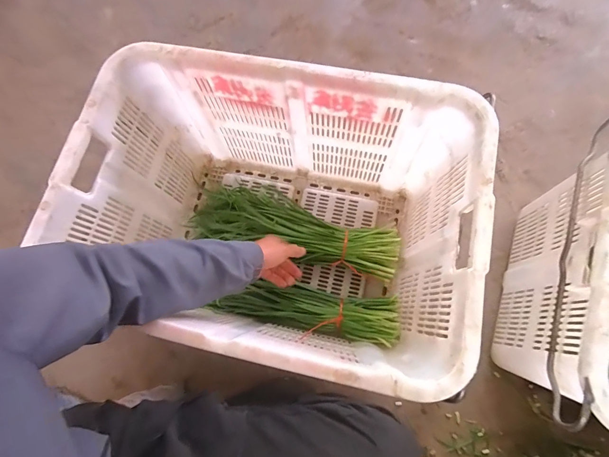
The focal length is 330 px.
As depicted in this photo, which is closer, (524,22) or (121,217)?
(121,217)

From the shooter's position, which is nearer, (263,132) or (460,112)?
(460,112)

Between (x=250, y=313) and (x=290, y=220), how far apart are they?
0.226m

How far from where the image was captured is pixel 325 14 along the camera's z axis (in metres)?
1.038

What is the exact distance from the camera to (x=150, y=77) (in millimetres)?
616

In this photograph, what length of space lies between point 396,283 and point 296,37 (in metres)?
0.808

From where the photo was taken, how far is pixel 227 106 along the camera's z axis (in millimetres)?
676

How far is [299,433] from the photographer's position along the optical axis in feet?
1.189

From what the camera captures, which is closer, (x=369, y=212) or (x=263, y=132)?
(x=263, y=132)

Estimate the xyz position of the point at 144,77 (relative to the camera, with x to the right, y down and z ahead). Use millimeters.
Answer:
(-298, -281, 606)

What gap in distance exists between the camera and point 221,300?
0.702 meters

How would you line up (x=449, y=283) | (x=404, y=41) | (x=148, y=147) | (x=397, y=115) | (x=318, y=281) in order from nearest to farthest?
(x=449, y=283), (x=397, y=115), (x=148, y=147), (x=318, y=281), (x=404, y=41)

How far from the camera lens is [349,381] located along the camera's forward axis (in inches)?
16.55

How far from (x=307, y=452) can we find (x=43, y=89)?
4.435 feet

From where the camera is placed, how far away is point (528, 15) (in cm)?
101.1

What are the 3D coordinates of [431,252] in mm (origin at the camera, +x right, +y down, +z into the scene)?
(246, 46, 627)

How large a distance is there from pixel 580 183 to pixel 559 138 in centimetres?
40.9

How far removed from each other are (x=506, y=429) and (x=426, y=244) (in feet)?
1.491

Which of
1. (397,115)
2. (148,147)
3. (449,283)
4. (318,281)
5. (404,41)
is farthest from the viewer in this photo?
(404,41)

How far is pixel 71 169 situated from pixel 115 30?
0.847m

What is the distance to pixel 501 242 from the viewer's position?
0.815 meters

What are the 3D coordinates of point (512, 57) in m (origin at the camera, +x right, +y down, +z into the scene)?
(0.612, -0.504, 0.959)

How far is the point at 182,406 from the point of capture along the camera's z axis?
1.388 feet
